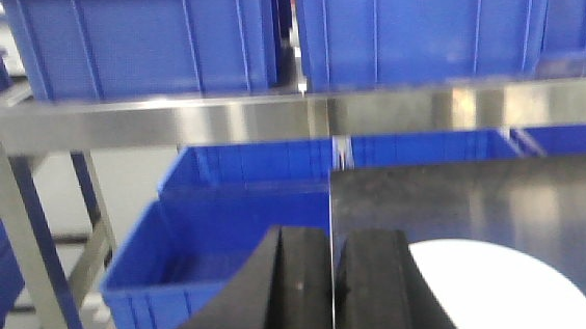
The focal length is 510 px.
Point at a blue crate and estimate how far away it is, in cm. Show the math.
Position in the image: (387, 18)
Endpoints: (298, 23), (544, 7)
Apparent size = √((544 - 298)² + (23 - 7)²) = 247 px
Physical size ≈ 31.5 cm
Distance from the camera = focal length · physical size / apparent size = 510 · 31.5 / 247 = 65.0 cm
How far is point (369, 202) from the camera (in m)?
0.591
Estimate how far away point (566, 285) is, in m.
0.413
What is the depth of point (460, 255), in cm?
48.2
